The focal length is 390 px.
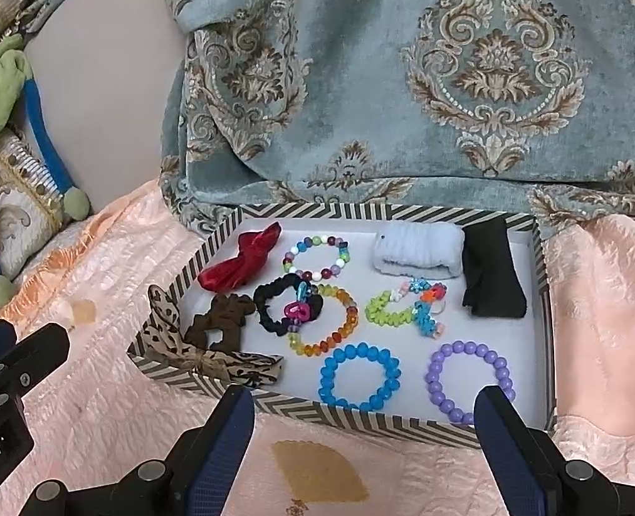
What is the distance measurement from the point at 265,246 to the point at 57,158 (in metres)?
0.664

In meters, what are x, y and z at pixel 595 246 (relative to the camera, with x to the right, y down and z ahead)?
(0.281, -0.019, 0.319)

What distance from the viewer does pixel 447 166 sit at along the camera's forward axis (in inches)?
16.32

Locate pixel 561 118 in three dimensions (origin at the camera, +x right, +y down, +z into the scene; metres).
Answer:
(0.266, -0.164, 0.351)

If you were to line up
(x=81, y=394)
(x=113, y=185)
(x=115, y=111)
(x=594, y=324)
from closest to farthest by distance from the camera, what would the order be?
(x=594, y=324)
(x=81, y=394)
(x=115, y=111)
(x=113, y=185)

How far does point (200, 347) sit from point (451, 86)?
37.6 cm

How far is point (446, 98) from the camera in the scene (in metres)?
0.395

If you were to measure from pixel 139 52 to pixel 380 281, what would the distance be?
1.826ft

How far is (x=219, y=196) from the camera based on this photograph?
0.523m

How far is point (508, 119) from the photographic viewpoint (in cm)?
38.1

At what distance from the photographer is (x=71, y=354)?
0.375m

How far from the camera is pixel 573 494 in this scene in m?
0.054

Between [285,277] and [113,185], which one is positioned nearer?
[285,277]

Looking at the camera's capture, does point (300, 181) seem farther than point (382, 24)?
Yes

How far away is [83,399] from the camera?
11.56 inches

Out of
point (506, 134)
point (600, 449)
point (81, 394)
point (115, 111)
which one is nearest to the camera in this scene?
point (600, 449)

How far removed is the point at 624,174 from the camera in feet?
1.103

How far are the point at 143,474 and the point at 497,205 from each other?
0.411 m

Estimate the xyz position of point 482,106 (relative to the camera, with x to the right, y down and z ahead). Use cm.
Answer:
(18.2, -17.6, 38.7)

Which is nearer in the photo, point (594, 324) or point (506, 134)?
point (594, 324)

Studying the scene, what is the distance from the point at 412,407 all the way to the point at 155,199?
0.503 metres

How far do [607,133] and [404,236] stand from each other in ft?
0.902

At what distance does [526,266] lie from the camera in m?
0.321
